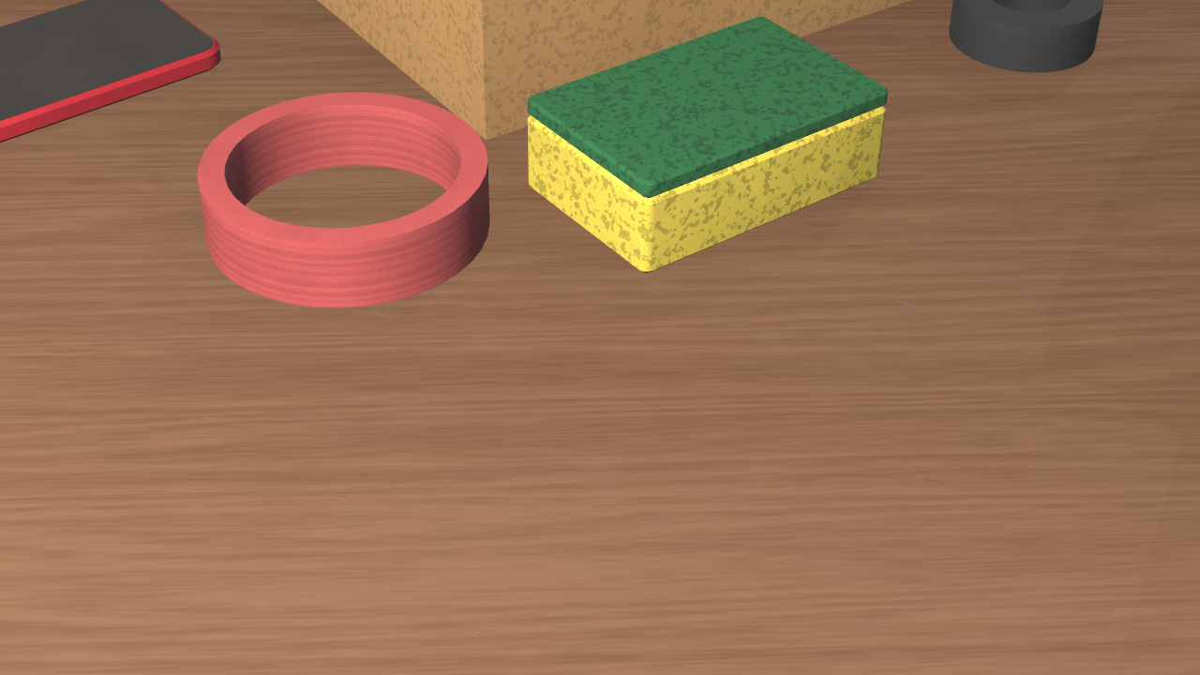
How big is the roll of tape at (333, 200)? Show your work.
True span ≈ 9.0 cm
Endpoints: (201, 210), (488, 189)
Span in the image = sqrt((488 - 201)^2 + (210 - 189)^2) = 288 px
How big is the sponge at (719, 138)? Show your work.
True span ≈ 11.7 cm
Endpoints: (547, 199), (878, 83)
Span in the image = sqrt((878 - 547)^2 + (199 - 83)^2) = 351 px
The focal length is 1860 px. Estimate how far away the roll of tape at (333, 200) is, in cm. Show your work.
Depth = focal length * true span / span in the image = 1860 * 9.0 / 288 = 58.1 cm
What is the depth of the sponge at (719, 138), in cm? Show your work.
Depth = focal length * true span / span in the image = 1860 * 11.7 / 351 = 62.0 cm
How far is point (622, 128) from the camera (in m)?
0.60
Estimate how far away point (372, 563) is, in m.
0.49
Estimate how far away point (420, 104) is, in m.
0.63
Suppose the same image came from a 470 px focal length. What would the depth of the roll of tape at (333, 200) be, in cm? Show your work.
Depth = focal length * true span / span in the image = 470 * 9.0 / 288 = 14.7 cm
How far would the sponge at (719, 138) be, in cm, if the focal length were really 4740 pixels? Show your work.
Depth = focal length * true span / span in the image = 4740 * 11.7 / 351 = 158.0 cm
